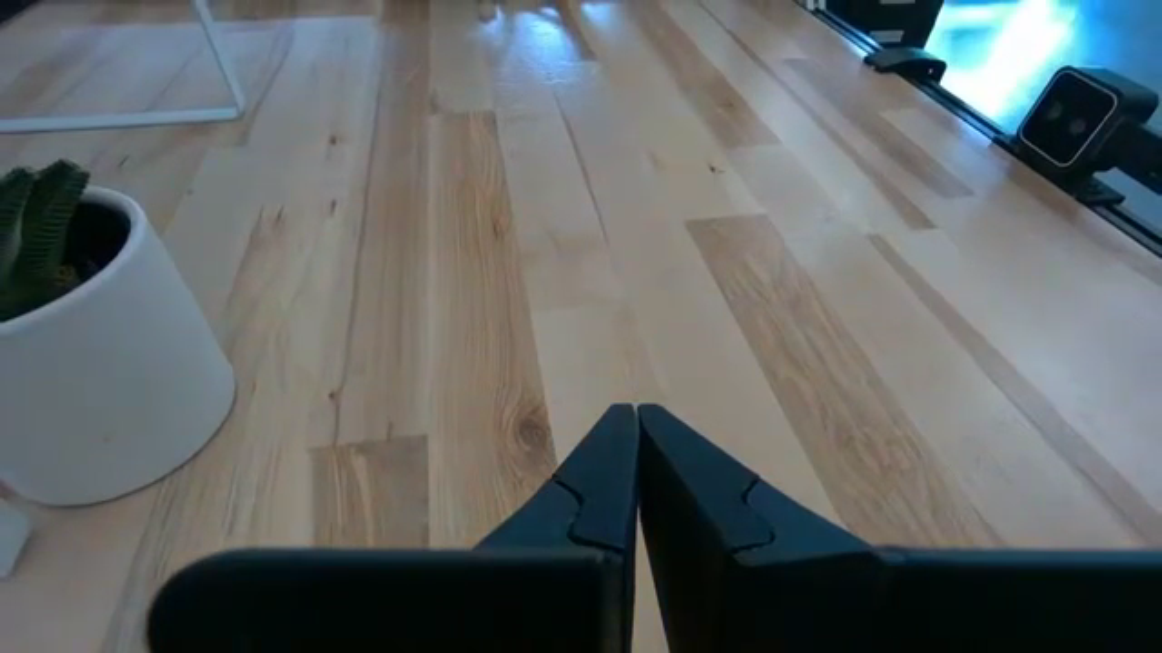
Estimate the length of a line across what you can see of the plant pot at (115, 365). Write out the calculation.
Actual span ≈ 9.9 cm
Opposite edges: (117, 193), (117, 496)
Apparent span = 496 - 193 = 303 px
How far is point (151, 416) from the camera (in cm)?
18.5
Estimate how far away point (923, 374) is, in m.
0.244
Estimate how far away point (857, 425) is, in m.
0.225
